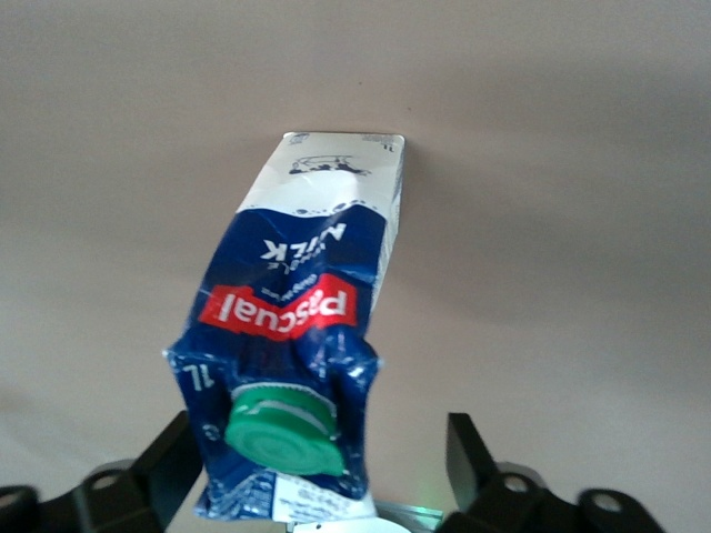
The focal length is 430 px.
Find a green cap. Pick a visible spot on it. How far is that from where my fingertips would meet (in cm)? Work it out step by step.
Where the fingertips would meet: at (330, 424), depth ~ 16.4 cm
Green cap: at (280, 426), depth ~ 11.2 cm
Forward = object depth - fingertip depth = 11.2 - 16.4 = -5.2 cm
Right of the fingertips ~ -1.0 cm
Down from the fingertips ~ -1.8 cm
Straight-line distance = sqrt(forward**2 + right**2 + down**2) = sqrt((-5.2)**2 + (-1.0)**2 + (-1.8)**2) = 5.6 cm
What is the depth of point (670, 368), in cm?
34.1
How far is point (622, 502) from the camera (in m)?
0.095
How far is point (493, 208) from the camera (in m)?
0.282
